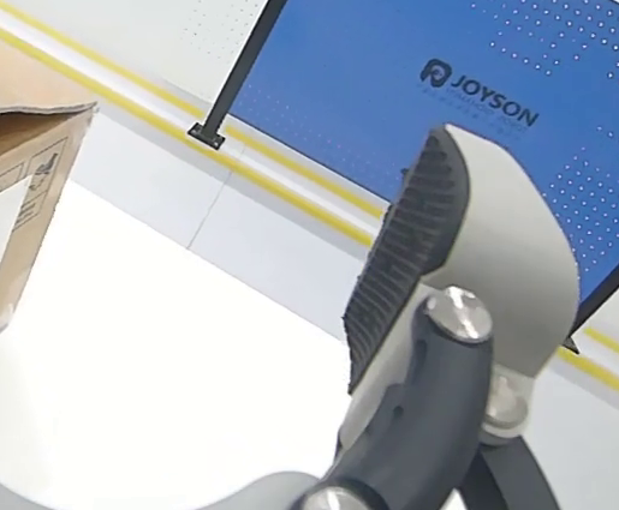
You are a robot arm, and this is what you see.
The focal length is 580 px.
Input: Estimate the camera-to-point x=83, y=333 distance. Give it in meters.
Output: 0.38 m
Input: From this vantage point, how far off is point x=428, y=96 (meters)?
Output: 2.16 m
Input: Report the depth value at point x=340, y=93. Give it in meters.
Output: 2.19 m
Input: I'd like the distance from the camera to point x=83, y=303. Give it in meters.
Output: 0.40 m
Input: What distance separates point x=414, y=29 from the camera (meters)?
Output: 2.05 m
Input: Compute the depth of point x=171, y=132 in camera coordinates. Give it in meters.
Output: 2.10 m
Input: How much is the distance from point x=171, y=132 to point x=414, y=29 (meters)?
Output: 0.94 m
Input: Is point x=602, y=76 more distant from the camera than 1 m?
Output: Yes
